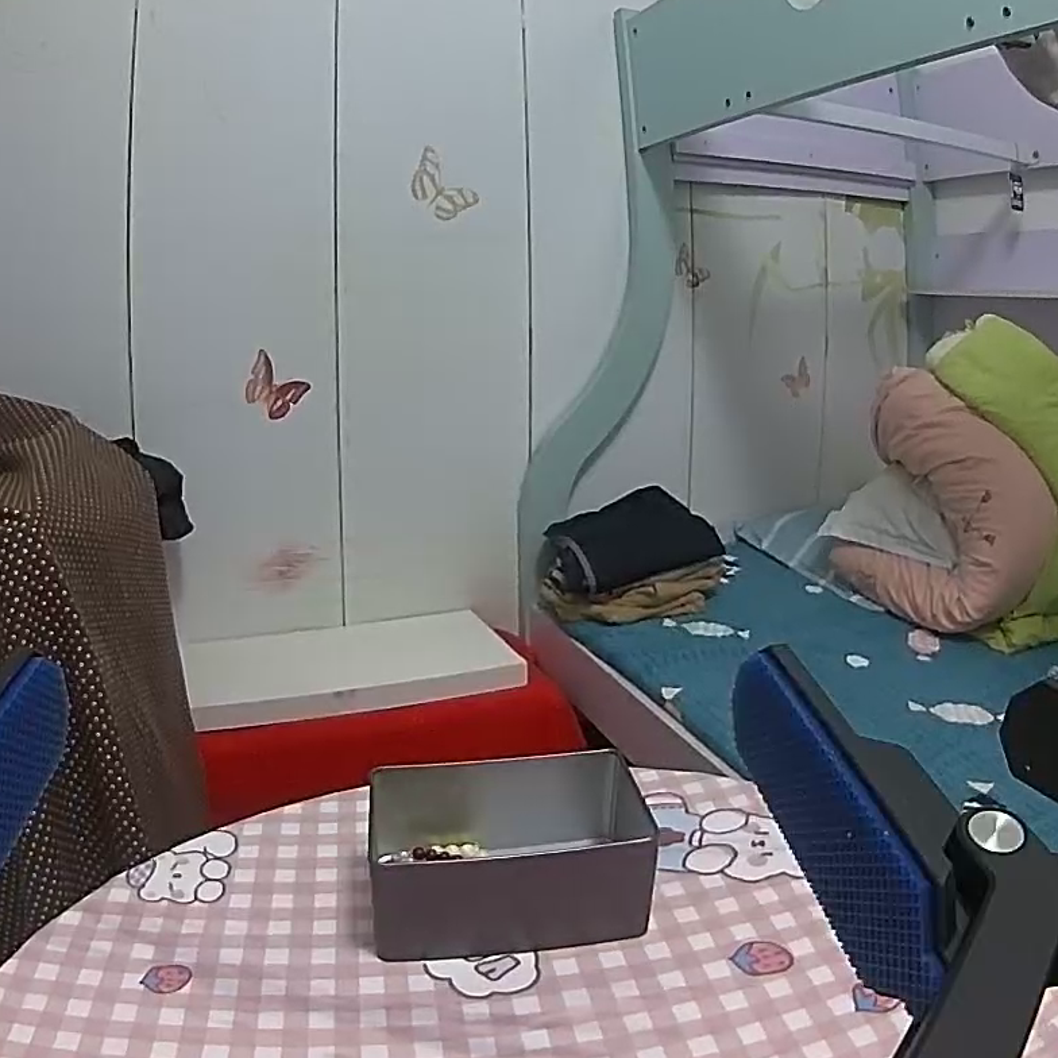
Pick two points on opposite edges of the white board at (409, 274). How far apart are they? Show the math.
Actual span ≈ 39.4 cm
Edge pixels: (338, 275), (527, 273)
Apparent span = √((527 - 338)² + (275 - 273)²) = 189 px
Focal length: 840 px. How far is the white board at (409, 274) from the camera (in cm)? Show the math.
Depth = focal length × actual span / apparent span = 840 × 39.4 / 189 = 175.1 cm
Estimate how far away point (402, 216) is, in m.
1.641
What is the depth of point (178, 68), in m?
1.496
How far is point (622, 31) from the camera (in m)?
1.674
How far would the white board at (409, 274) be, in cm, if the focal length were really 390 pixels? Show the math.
Depth = focal length × actual span / apparent span = 390 × 39.4 / 189 = 81.3 cm
